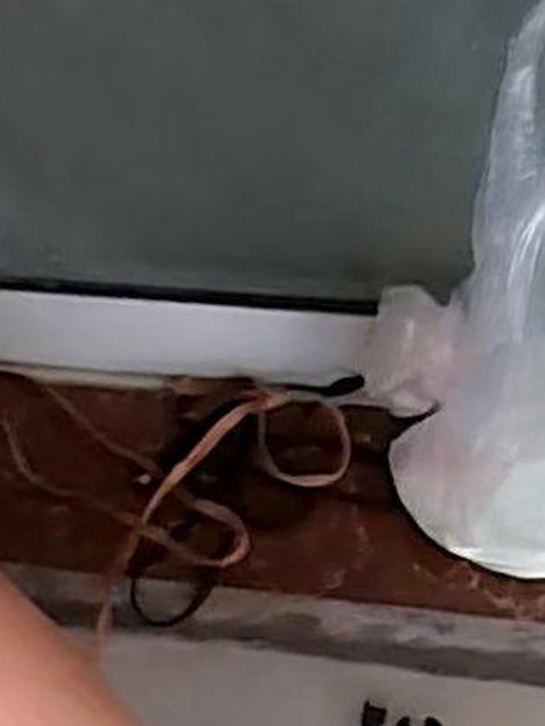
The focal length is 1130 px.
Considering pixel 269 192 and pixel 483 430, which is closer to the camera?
pixel 483 430

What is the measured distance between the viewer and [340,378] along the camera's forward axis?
633 mm

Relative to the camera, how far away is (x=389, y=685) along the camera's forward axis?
552mm

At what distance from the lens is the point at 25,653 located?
0.296 m

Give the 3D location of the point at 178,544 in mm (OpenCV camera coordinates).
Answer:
(-49, 94, 579)

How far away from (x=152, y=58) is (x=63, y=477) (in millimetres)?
227

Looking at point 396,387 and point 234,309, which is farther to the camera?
point 234,309

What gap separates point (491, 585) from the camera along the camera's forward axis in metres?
0.554

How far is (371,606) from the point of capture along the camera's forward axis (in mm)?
555

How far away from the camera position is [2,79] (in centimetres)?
54.7

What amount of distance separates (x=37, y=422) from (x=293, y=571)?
17.9 cm

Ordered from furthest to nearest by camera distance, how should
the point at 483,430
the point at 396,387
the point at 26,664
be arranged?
1. the point at 396,387
2. the point at 483,430
3. the point at 26,664

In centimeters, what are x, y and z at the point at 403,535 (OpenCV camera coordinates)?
(6.7, 8.8, 57.2)

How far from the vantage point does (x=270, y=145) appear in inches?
21.69

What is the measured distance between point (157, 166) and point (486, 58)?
0.170m

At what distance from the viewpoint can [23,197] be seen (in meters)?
0.602

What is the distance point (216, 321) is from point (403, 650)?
204mm

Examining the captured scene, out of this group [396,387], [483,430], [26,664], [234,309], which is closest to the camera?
[26,664]

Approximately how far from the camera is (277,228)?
0.596m

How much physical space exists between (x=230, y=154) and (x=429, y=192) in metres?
0.099

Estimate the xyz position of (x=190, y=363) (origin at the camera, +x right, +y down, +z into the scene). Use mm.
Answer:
(-47, 0, 654)

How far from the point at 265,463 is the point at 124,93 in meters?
0.201
